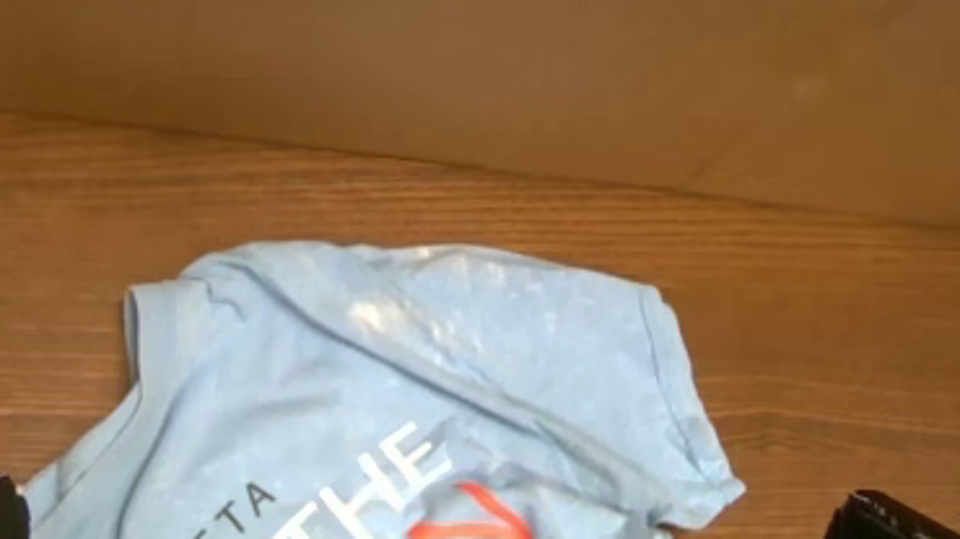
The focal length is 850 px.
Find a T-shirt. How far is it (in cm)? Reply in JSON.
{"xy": [395, 462], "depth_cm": 42.5}
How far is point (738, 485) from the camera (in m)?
0.480
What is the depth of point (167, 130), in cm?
47.8
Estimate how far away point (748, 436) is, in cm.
50.4
